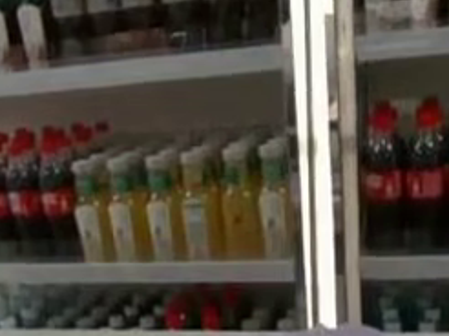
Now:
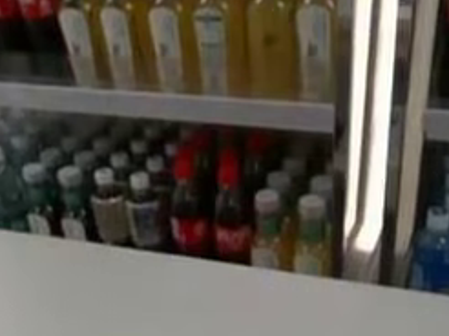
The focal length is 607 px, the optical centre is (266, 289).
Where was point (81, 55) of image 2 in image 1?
[91, 239]
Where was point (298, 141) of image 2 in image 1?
[263, 296]
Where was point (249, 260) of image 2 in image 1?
out of view
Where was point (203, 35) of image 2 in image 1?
[189, 218]
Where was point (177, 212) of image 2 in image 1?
out of view
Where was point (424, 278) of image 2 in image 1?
out of view
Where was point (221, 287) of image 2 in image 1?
out of view
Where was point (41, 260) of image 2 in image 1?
out of view
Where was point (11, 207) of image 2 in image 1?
out of view
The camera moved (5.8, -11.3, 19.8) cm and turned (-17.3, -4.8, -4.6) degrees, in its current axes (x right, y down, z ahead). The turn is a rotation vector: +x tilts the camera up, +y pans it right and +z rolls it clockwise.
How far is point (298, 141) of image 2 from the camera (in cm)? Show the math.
Match in image 1: (263, 296)
Lens distortion: small
Without the rotation = (263, 296) rotated by (17.3, 4.8, 4.6) degrees = (322, 109)
Shift in y = 109 - 141 = -32 px
Pixels from centre = 109 - 289 = -180 px
Depth = (focal length × move down - pixels from centre × move ahead) / shift = (607 × (-11.3) - (-180) × 19.8) / (-32) = (-6859.1 - (-3564)) / (-32) = -3295.1 / (-32) = 103.0 cm
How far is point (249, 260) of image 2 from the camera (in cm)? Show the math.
Match in image 1: out of view, so can't triangulate
Depth by eye ≈ 96.8 cm
